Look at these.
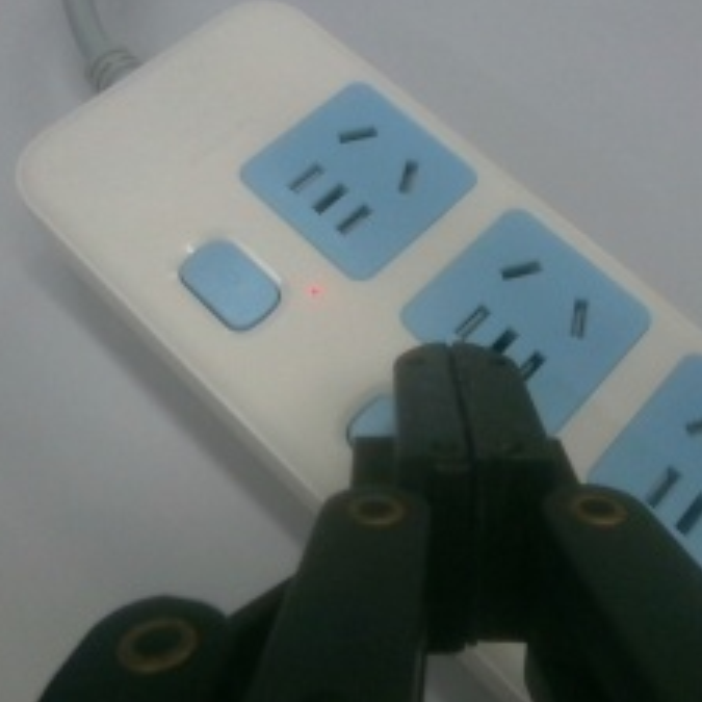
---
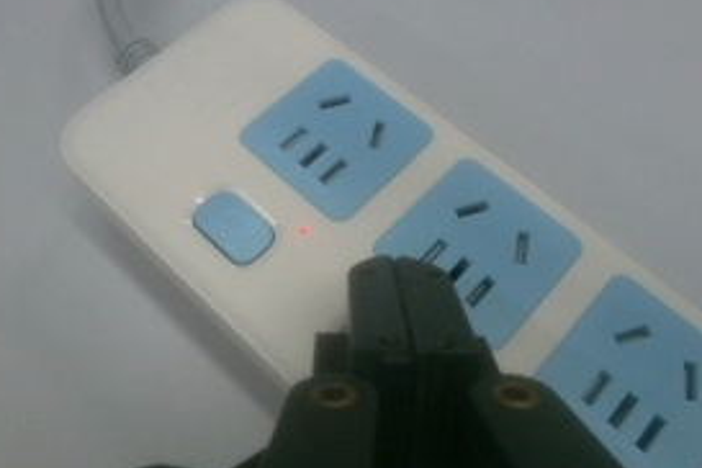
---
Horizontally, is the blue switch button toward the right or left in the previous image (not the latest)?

Left

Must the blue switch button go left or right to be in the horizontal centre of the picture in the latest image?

Right

